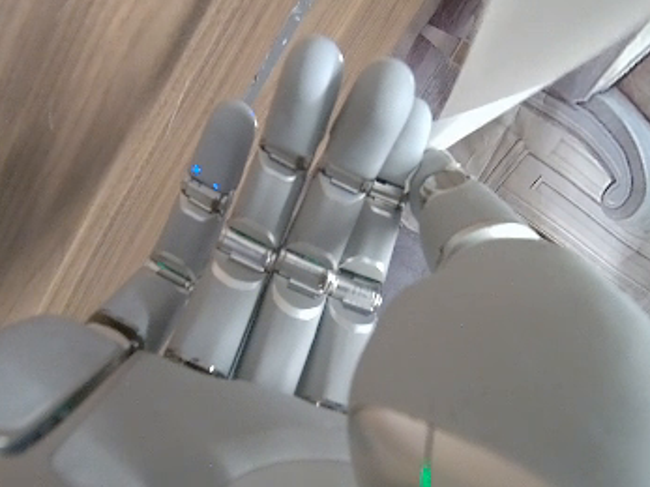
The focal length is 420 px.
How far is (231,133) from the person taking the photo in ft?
0.397

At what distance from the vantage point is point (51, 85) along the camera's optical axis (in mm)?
152

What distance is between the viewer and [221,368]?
0.099 meters

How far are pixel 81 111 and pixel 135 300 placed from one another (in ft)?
0.354

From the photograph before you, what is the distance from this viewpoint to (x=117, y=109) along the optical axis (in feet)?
0.611

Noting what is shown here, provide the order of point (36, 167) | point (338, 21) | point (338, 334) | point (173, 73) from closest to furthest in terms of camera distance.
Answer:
point (338, 334), point (36, 167), point (173, 73), point (338, 21)

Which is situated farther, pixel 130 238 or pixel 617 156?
pixel 617 156

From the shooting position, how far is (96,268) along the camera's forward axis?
24.1 cm

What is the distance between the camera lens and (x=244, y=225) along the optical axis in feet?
0.368

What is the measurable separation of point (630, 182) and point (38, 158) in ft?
1.867

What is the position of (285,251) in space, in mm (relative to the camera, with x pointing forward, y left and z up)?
(115, 11, -3)

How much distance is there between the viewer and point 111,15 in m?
0.158

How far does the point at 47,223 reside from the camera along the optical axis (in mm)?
188

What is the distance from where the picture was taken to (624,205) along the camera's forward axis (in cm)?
50.0

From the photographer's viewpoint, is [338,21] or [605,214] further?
[605,214]

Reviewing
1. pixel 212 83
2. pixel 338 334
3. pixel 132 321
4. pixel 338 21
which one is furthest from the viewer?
pixel 338 21

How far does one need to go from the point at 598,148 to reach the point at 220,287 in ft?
1.706

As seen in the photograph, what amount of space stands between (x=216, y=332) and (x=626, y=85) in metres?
0.551

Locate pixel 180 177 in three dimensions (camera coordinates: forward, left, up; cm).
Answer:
(26.4, 9.1, 3.8)

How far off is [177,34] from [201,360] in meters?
0.152

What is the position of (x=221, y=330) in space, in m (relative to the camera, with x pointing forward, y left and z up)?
(0.101, 0.026, -0.020)

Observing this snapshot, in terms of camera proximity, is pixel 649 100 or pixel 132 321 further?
pixel 649 100

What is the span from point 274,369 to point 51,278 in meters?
0.168
